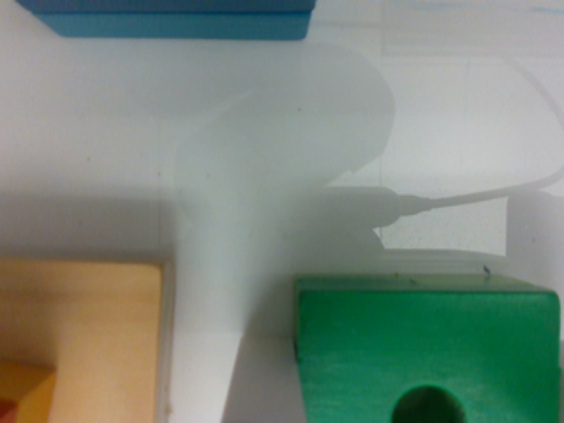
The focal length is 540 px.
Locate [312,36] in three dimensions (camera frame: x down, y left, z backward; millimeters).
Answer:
(-49, -8, -153)

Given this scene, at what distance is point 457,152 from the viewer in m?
0.154

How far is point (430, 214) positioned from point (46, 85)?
0.372 feet

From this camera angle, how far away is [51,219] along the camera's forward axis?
0.499ft

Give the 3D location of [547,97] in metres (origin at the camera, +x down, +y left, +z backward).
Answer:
(-0.032, -0.074, -0.154)

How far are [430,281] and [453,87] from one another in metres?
0.056

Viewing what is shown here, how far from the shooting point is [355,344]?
122mm

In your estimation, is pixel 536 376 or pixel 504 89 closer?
pixel 536 376

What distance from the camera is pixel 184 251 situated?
6.02 inches

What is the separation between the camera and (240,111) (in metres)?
0.153

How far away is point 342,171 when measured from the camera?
6.03 inches

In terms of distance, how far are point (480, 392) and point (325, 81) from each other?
0.292 feet

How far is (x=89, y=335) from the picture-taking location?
0.134 metres

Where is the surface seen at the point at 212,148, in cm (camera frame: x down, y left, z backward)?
(-1.7, 2.0, -15.3)

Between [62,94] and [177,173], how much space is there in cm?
3.8

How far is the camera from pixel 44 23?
0.139m

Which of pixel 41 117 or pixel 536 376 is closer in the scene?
pixel 536 376

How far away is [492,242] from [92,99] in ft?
0.392

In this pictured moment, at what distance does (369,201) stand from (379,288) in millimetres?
34

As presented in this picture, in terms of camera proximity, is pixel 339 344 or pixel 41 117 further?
pixel 41 117

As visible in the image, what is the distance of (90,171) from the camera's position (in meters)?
0.152
